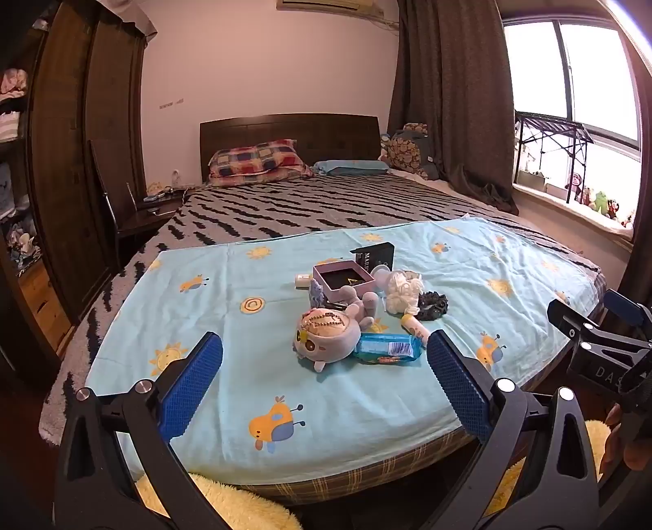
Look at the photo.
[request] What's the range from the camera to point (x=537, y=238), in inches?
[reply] 26.9 in.
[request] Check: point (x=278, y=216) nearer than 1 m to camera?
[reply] Yes.
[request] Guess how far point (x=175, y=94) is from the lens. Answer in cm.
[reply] 140.0 cm.
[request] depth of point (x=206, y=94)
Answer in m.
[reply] 1.487 m.
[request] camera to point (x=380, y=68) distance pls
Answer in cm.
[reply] 173.3 cm.
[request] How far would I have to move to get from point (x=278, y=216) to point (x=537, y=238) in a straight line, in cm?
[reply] 97.2 cm.
